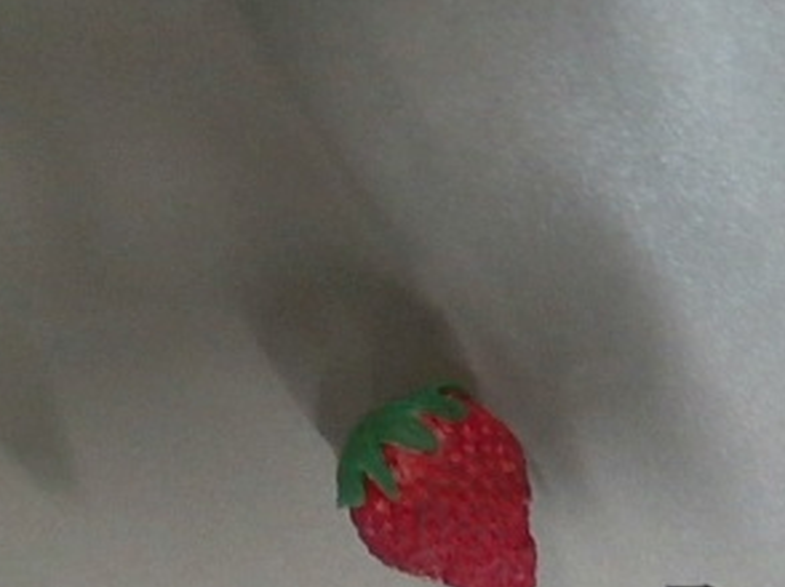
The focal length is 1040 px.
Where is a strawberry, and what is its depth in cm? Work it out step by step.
Location: (431, 468)
Opposite edges: (437, 385), (437, 580)
Apparent size = 580 − 385 = 195 px
Physical size ≈ 3.2 cm
Distance = focal length × physical size / apparent size = 1040 × 3.2 / 195 = 17.1 cm
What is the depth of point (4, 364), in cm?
17.9
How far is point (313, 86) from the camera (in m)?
0.166
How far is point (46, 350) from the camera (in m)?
0.178
